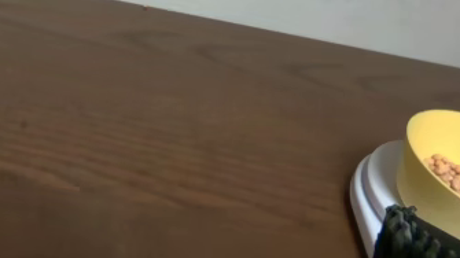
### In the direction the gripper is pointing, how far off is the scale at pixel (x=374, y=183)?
19.5 cm

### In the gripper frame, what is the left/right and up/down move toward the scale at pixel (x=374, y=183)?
Right: 15.1 cm / down: 14.0 cm

